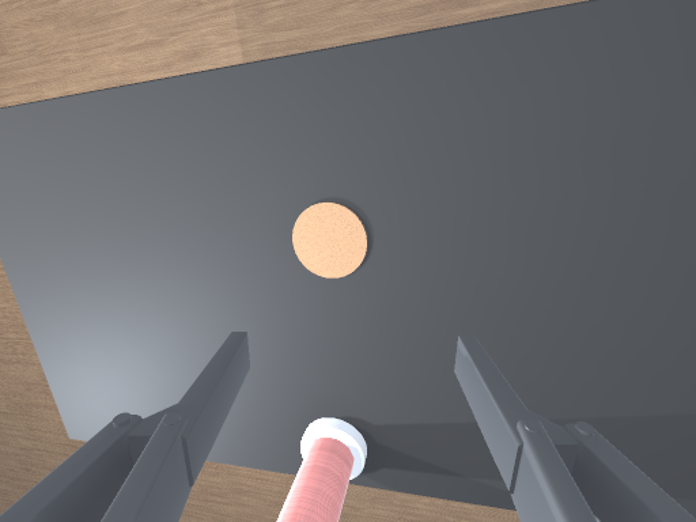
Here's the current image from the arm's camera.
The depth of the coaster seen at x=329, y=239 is 392 mm.
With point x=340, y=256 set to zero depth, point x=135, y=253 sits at 78 mm.
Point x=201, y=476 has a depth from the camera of 1904 mm.
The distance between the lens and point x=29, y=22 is 1356 mm.
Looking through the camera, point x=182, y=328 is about 492 mm away.
